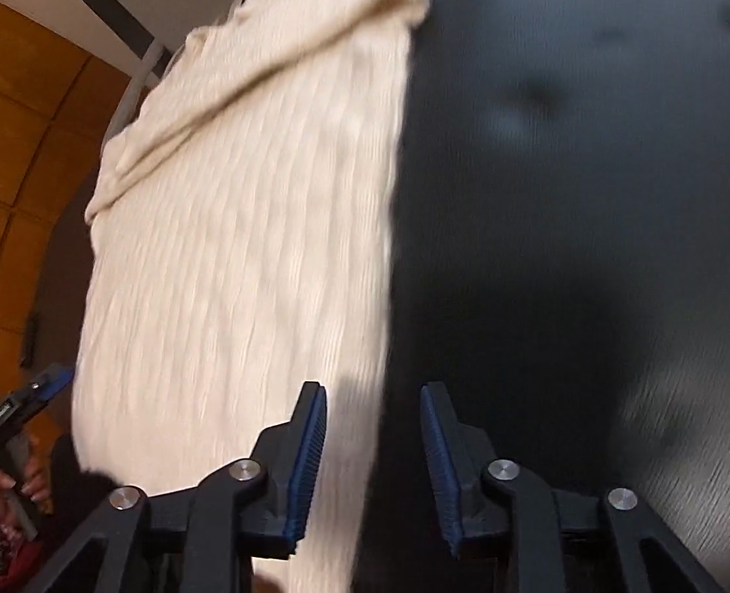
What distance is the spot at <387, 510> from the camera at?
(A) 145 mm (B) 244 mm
A
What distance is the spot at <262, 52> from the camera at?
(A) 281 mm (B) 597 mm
A
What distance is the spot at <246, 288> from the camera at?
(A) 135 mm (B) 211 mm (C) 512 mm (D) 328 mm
B
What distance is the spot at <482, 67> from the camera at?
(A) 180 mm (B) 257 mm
A
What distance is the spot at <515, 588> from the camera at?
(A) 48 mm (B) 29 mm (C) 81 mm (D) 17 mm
A
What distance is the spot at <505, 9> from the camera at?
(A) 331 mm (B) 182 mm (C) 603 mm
B
